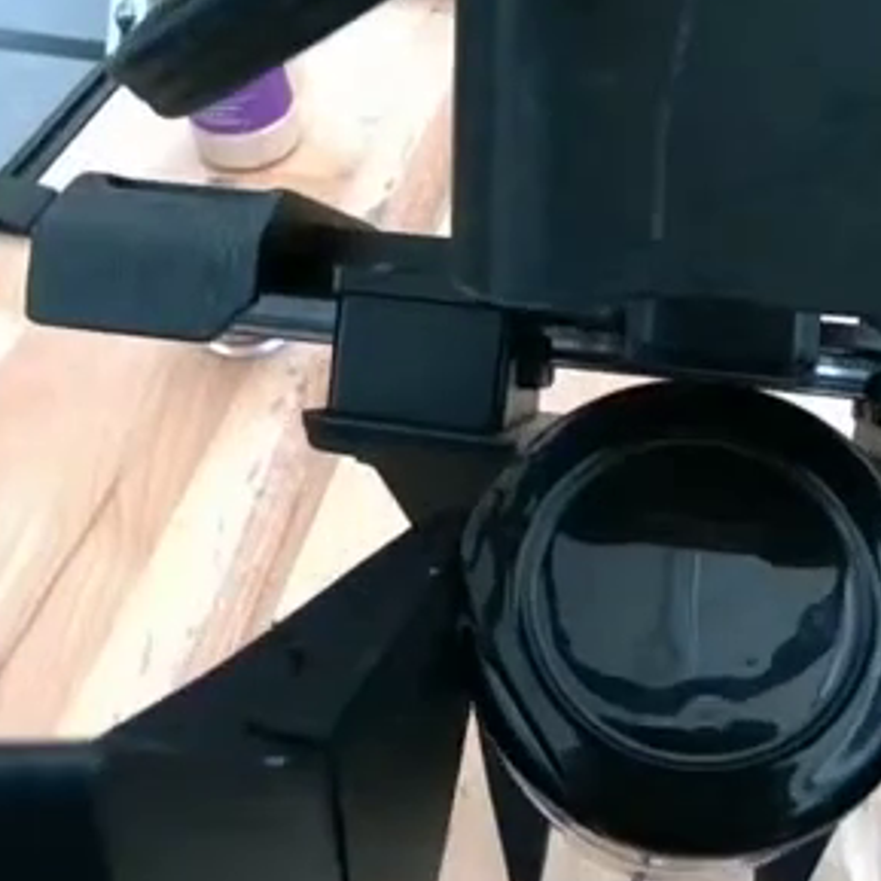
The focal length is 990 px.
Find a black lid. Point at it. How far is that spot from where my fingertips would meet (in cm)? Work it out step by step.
Where the fingertips would meet: at (676, 544), depth ≈ 10.9 cm
Black lid: at (690, 599), depth ≈ 8.7 cm
Forward = object depth - fingertip depth = 8.7 - 10.9 = -2.2 cm
Right of the fingertips ≈ -0.1 cm
Down from the fingertips ≈ 0.1 cm
Straight-line distance = √(forward² + right² + down²) = √((-2.2)² + (-0.1)² + 0.1²) = 2.2 cm
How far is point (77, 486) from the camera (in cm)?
33.4
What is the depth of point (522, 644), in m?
0.09
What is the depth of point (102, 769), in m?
0.04
